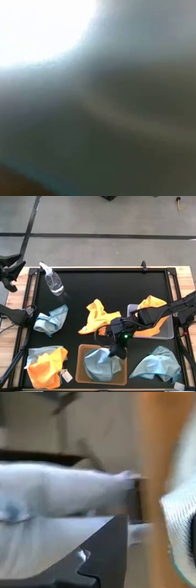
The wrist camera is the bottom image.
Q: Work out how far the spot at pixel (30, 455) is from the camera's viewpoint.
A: ~1712 millimeters
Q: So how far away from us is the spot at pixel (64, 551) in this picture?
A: ~661 millimeters
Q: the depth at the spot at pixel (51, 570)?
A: ~64 millimeters
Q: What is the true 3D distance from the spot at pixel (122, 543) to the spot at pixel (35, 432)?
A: ~3015 millimeters
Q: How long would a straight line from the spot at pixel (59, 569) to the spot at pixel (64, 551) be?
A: ~615 millimeters
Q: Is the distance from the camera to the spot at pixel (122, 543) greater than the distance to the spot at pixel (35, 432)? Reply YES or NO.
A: NO
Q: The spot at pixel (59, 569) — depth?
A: ~65 millimeters
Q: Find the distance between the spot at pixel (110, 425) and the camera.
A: ~1867 millimeters
